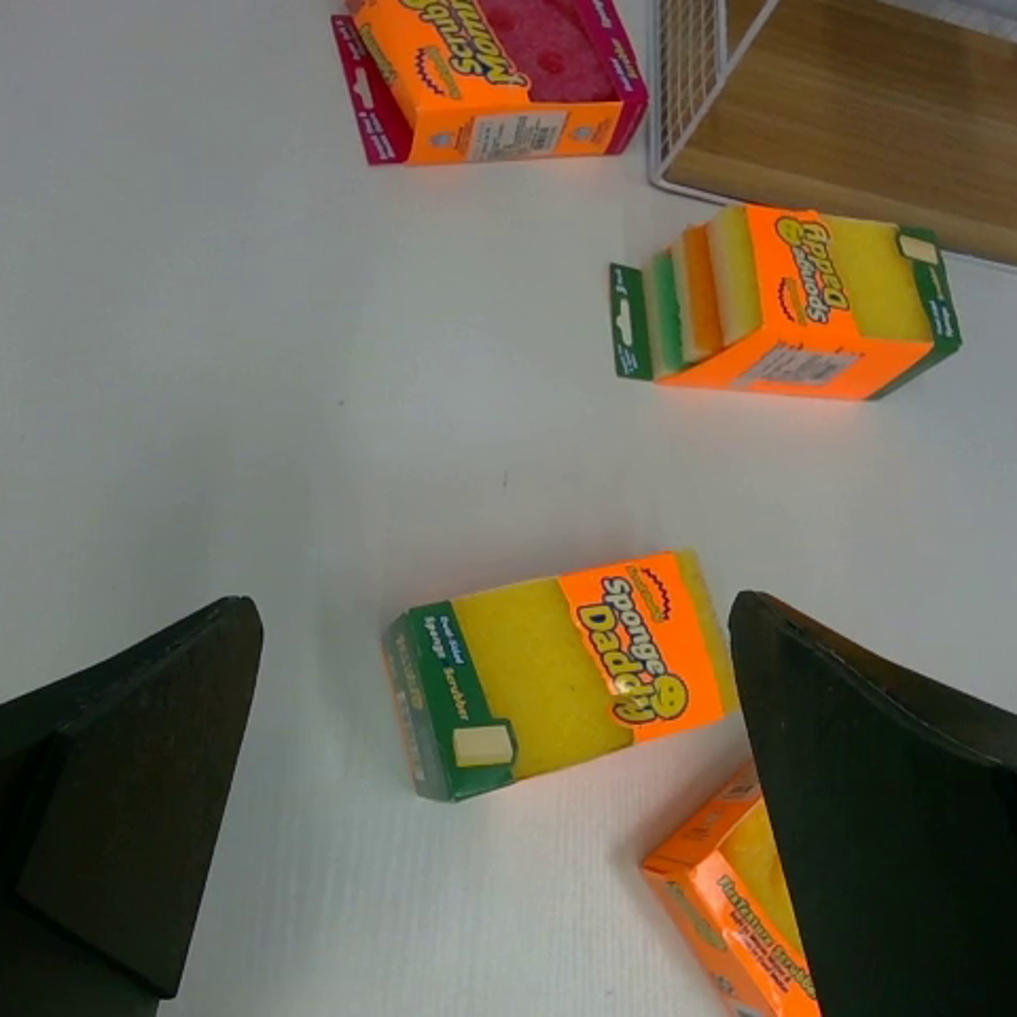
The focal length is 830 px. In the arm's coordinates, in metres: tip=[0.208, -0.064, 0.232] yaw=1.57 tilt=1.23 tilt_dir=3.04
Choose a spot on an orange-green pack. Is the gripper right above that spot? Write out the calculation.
Orange-green pack: at (526, 679)
Spot straight below the gripper: (361, 723)
Gap right in the picture: about 0.053 m
Gap up in the picture: about 0.012 m
Picture right, in the arm's axes = (cos(yaw), sin(yaw)) = (cos(1.57), sin(1.57)) = (0.001, 1.000)
Picture up, in the arm's axes = (-sin(yaw), cos(yaw)) = (-1.000, 0.001)
Move = gap right * picture right + gap up * picture up = 0.053 * (0.001, 1.000) + 0.012 * (-1.000, 0.001) = (-0.012, 0.053) m
Goal = tip + move = (0.208, -0.064) + (-0.012, 0.053) = (0.196, -0.011) m
Distance to move = sqrt((-0.012)^2 + 0.053^2) = 0.054 m
Lined up (within 0.02 m)? 0.054 >= 0.02, so no
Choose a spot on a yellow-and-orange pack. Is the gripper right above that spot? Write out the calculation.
Yellow-and-orange pack: at (719, 880)
Spot straight below the gripper: (361, 723)
Gap right in the picture: about 0.141 m
Gap up in the picture: about -0.061 m
Picture right, in the arm's axes = (cos(yaw), sin(yaw)) = (cos(1.57), sin(1.57)) = (0.001, 1.000)
Picture up, in the arm's axes = (-sin(yaw), cos(yaw)) = (-1.000, 0.001)
Move = gap right * picture right + gap up * picture up = 0.141 * (0.001, 1.000) + (-0.061) * (-1.000, 0.001) = (0.061, 0.141) m
Goal = tip + move = (0.208, -0.064) + (0.061, 0.141) = (0.269, 0.077) m
Distance to move = sqrt(0.061^2 + 0.141^2) = 0.154 m
Lined up (within 0.02 m)? 0.154 >= 0.02, so no
